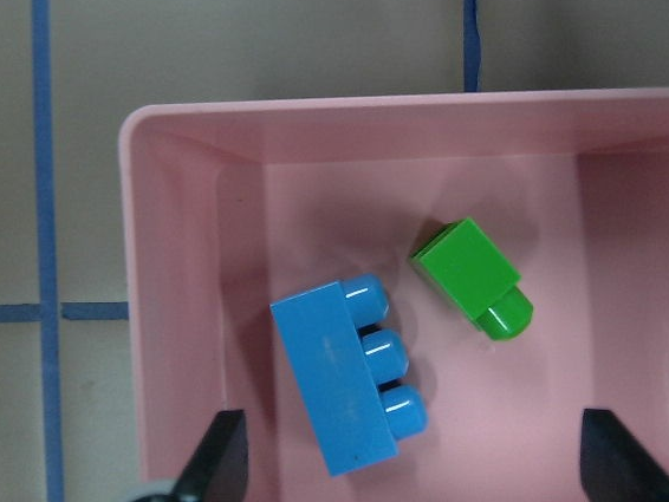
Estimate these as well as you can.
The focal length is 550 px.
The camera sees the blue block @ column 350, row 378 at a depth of 28.2 cm.
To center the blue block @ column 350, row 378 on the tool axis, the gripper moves 2.6 cm left and 3.7 cm down.
